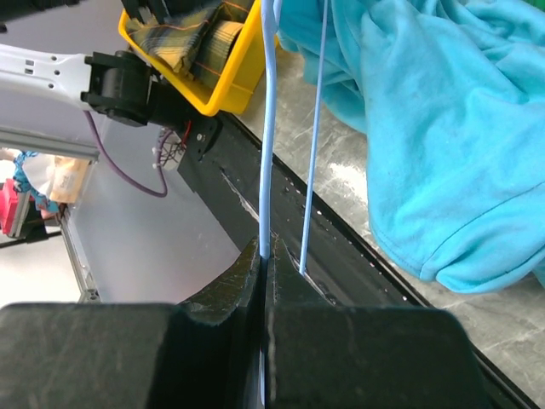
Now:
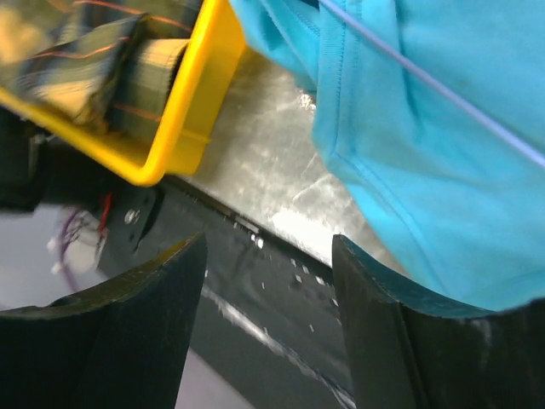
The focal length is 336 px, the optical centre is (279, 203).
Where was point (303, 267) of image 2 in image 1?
[291, 182]
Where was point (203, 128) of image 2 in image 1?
[250, 85]
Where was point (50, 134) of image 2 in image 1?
[161, 75]
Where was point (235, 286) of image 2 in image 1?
[252, 189]
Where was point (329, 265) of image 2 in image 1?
[306, 183]
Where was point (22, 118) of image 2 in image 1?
[147, 64]
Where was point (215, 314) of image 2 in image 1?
[237, 204]
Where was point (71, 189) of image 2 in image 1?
[168, 114]
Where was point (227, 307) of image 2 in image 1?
[245, 201]
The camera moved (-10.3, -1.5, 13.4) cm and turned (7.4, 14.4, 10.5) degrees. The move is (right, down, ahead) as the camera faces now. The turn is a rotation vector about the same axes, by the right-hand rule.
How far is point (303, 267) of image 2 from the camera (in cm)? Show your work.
Match in image 1: (291, 182)
Lens distortion: small
Without the rotation = (291, 182) rotated by (-7.4, -14.4, -10.5) degrees = (206, 231)
Shift in x = 206 - 303 = -97 px
Pixels from centre = 206 - 279 = -73 px
Depth = (focal length * move right - pixels from centre * move ahead) / shift = (336 * (-10.3) - (-73) * 13.4) / (-97) = (-3460.8 - (-978.2)) / (-97) = -2482.6 / (-97) = 25.6 cm
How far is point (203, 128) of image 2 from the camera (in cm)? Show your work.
Match in image 1: (250, 85)
Lens distortion: small
Without the rotation = (250, 85) rotated by (-7.4, -14.4, -10.5) degrees = (146, 141)
Shift in x = 146 - 203 = -57 px
Pixels from centre = 146 - 279 = -133 px
Depth = (focal length * move right - pixels from centre * move ahead) / shift = (336 * (-10.3) - (-133) * 13.4) / (-57) = (-3460.8 - (-1782.2)) / (-57) = -1678.6 / (-57) = 29.4 cm
